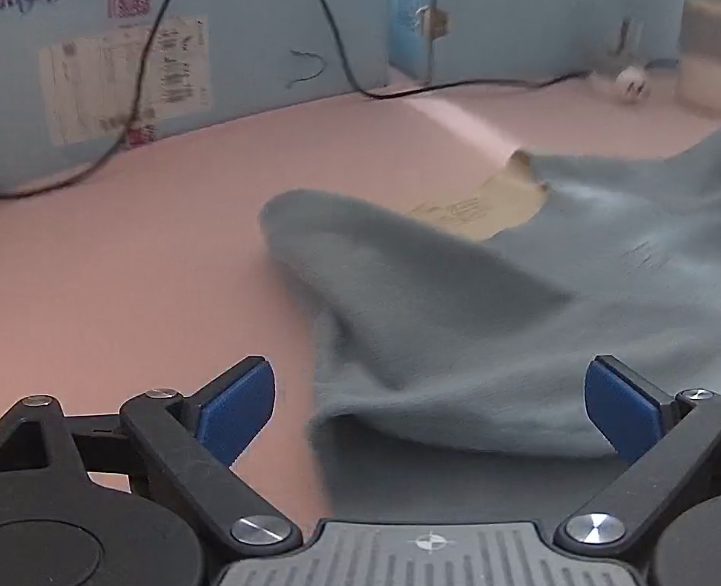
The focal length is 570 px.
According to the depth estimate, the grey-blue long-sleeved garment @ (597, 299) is 24.9 cm from the camera.
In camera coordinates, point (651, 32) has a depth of 54.6 cm.
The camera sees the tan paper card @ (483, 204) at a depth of 32.8 cm.
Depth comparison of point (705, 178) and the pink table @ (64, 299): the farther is point (705, 178).
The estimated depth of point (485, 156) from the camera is 38.7 cm.
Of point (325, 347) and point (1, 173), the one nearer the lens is point (325, 347).
